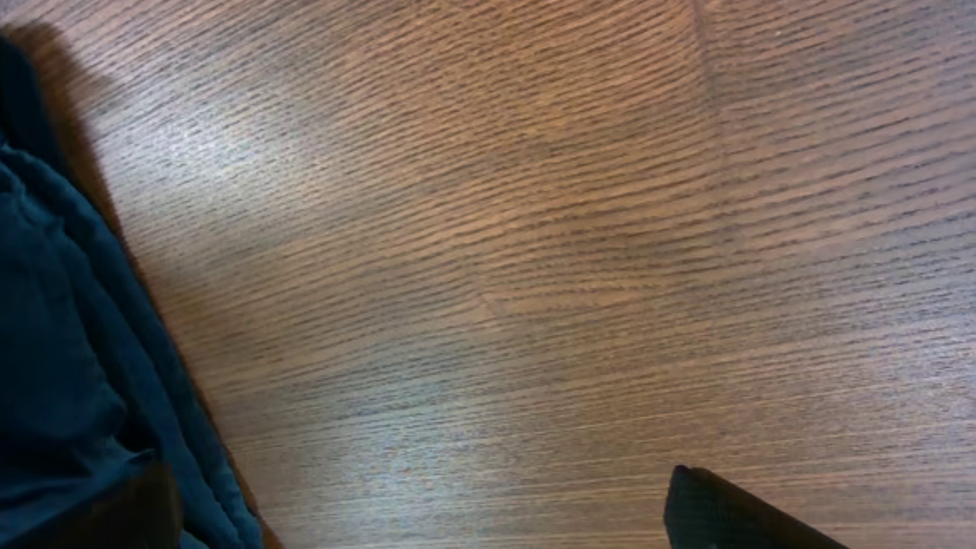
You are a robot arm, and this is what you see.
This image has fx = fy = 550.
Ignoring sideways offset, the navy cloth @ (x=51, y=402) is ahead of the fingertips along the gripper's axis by 10.3 cm.
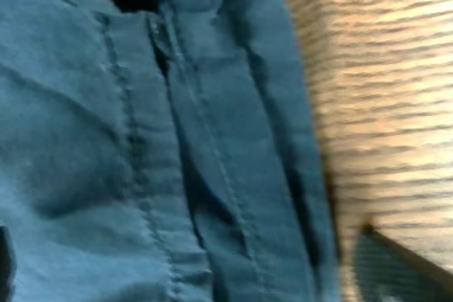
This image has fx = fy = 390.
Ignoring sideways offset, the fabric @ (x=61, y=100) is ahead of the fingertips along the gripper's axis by 2.5 cm.
